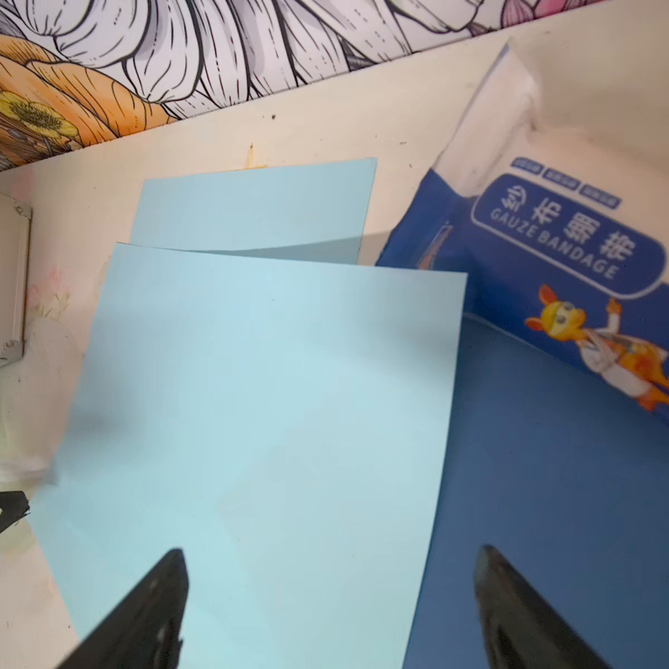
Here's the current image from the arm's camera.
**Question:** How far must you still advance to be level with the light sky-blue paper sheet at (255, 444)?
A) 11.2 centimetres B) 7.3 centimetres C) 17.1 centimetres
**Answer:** A)

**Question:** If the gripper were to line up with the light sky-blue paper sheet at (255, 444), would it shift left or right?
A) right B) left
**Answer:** B)

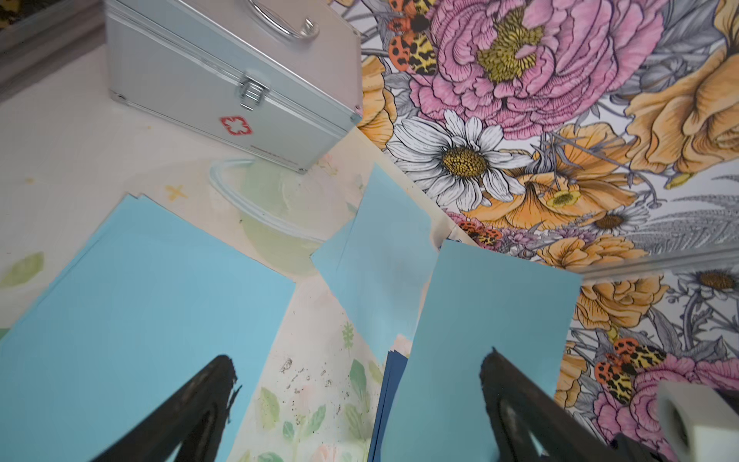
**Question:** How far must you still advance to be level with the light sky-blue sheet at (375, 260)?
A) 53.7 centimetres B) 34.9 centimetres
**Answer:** B)

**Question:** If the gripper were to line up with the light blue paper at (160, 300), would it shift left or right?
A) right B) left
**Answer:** B)

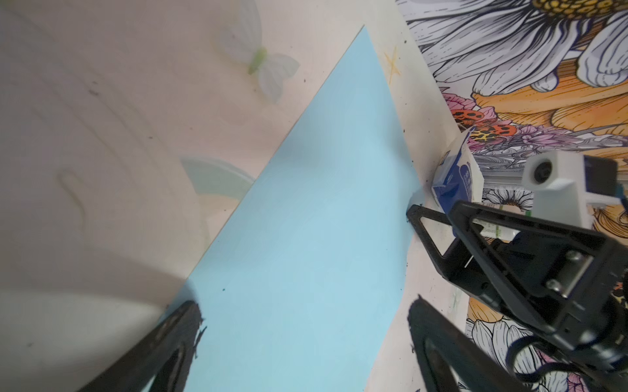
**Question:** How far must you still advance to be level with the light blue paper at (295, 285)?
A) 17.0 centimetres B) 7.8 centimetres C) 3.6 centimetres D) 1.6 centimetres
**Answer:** C)

